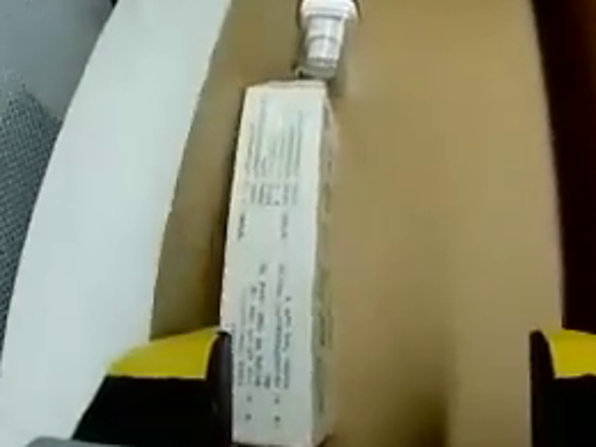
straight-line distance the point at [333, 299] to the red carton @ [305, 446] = Not visible.
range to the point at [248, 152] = 156 millimeters.
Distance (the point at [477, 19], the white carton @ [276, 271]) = 178 millimeters.
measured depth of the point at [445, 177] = 203 millimeters.
